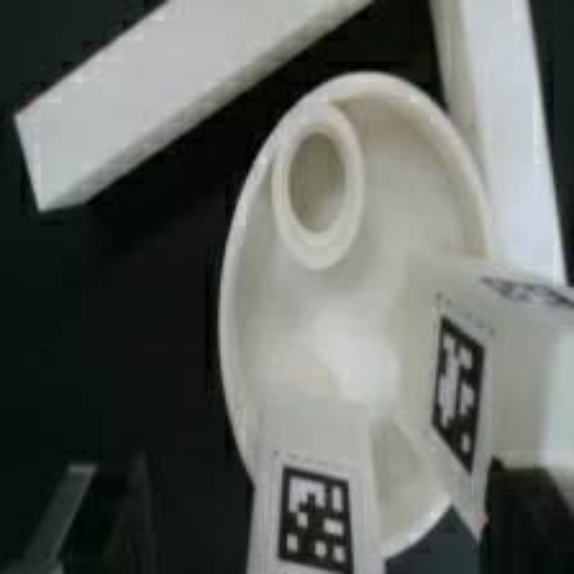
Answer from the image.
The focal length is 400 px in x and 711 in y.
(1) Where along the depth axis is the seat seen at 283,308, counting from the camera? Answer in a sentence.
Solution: From where the picture was taken, the seat seen at 283,308 is about 0.171 meters away.
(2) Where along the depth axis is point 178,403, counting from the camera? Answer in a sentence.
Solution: From where the picture was taken, point 178,403 is about 0.184 meters away.
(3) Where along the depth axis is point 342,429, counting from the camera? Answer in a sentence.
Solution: From where the picture was taken, point 342,429 is about 0.136 meters away.
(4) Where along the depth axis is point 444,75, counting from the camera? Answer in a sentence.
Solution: From where the picture was taken, point 444,75 is about 0.159 meters away.
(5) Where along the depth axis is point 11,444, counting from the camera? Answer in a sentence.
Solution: From where the picture was taken, point 11,444 is about 0.190 meters away.
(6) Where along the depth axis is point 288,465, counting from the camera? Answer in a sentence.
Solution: From where the picture was taken, point 288,465 is about 0.124 meters away.
